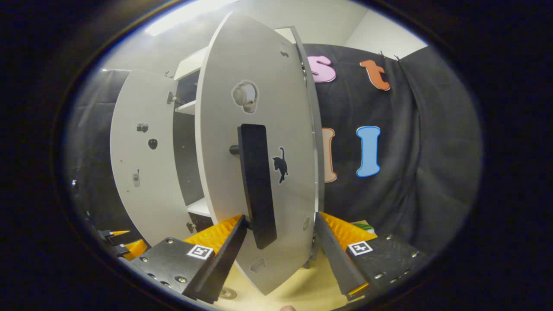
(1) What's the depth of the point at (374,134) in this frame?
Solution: Roughly 23.8 in.
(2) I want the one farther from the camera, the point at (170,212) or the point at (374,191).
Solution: The point at (374,191).
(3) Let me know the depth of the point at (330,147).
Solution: Roughly 27.0 in.
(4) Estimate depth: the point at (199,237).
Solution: Roughly 3.3 in.
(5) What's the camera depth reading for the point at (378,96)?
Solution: Roughly 21.7 in.
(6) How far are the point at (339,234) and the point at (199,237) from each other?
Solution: Roughly 4.6 in.
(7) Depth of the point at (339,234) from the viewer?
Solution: Roughly 3.6 in.
